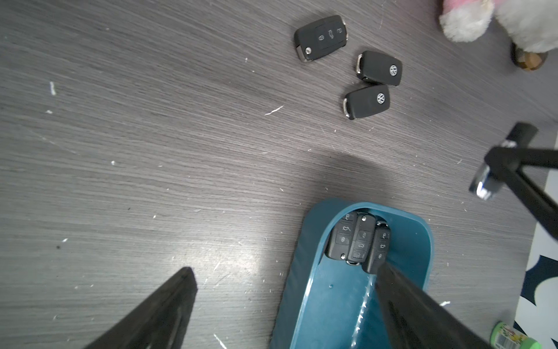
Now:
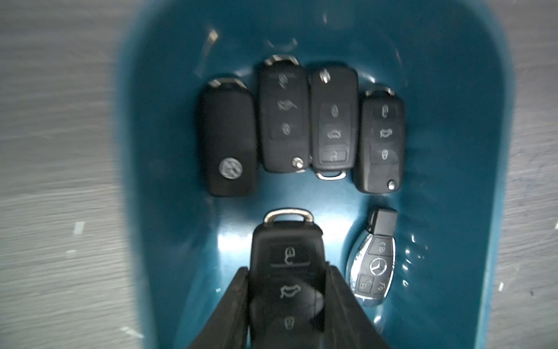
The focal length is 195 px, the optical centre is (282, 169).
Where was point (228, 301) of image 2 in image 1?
on the gripper
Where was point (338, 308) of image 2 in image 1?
on the gripper
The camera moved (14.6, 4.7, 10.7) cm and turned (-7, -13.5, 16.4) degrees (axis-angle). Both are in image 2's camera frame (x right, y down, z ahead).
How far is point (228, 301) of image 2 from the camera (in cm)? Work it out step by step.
Same point in image 1: it moves with the camera, so can't triangulate
Depth ≈ 7.0 cm
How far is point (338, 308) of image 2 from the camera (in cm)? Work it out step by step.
Same point in image 1: it moves with the camera, so can't triangulate
Depth ≈ 6.7 cm
